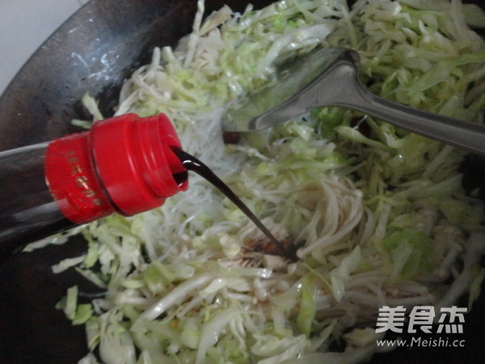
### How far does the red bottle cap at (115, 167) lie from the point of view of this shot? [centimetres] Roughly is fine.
21 centimetres.

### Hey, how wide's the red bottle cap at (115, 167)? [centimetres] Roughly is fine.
It measures about 4 centimetres.

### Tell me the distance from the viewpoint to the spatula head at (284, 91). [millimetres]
Depth: 320 millimetres.

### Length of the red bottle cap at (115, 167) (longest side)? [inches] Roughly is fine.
Maybe 2 inches.

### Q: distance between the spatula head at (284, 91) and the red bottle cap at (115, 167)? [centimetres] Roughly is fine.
Straight line: 14 centimetres.

